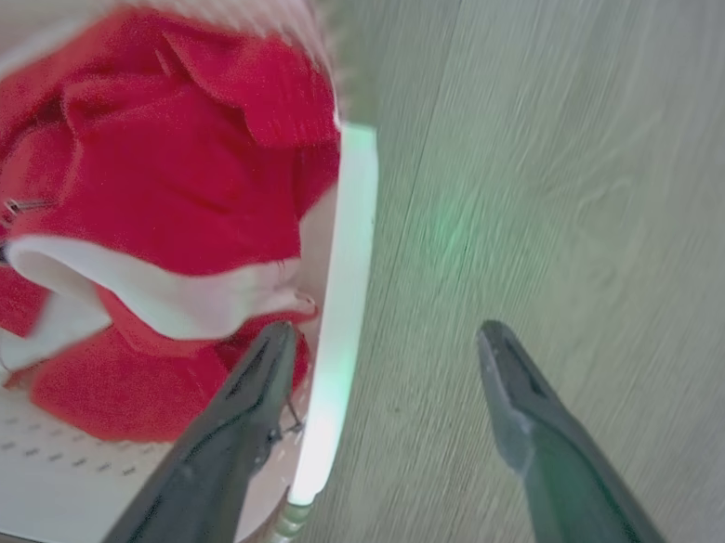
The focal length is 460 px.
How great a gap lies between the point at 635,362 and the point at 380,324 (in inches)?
6.40

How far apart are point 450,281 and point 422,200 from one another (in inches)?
2.15

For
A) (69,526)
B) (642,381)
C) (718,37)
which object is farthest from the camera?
(642,381)

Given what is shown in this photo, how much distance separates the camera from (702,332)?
272 mm

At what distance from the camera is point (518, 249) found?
277 millimetres

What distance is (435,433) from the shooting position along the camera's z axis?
0.314m

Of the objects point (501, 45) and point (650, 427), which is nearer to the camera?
point (501, 45)

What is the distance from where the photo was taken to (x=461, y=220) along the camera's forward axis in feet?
0.913

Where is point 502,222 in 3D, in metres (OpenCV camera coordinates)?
(0.084, -0.030, 0.275)

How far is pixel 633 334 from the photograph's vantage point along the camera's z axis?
0.279 meters

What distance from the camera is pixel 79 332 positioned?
0.244 meters

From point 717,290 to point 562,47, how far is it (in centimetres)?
17.1

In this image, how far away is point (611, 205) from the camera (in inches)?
10.34

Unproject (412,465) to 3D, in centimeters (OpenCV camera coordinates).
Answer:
(3.4, 13.5, 32.0)

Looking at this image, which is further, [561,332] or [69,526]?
[561,332]

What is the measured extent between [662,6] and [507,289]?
17.8 cm

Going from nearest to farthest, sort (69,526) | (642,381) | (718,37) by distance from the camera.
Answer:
(69,526), (718,37), (642,381)

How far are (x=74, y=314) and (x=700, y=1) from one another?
14.59 inches

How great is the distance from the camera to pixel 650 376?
28.3cm

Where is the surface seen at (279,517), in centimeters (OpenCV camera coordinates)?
(-2.8, 8.2, 15.5)

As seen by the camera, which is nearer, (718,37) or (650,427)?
(718,37)

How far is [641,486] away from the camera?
0.301 meters
